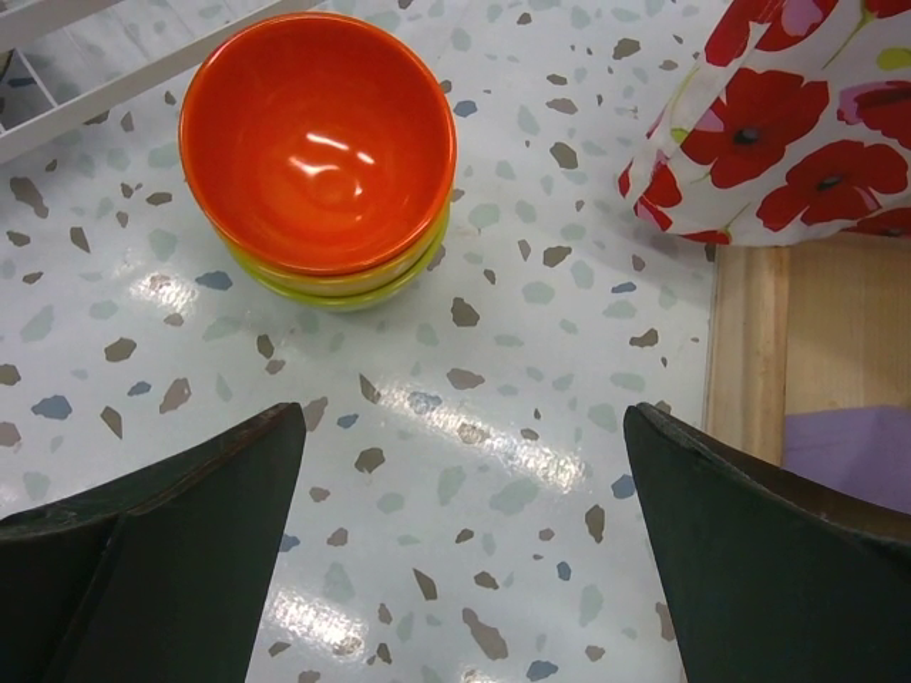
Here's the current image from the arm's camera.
Question: Which side edge of the image, right or left, would the orange-red bowl at (318, 128) reach if pushed sideways along the longest route out?
Answer: right

Question: If a hand at the photo's centre reaches for the dish rack at (87, 56), does it go right or left?
Answer: left

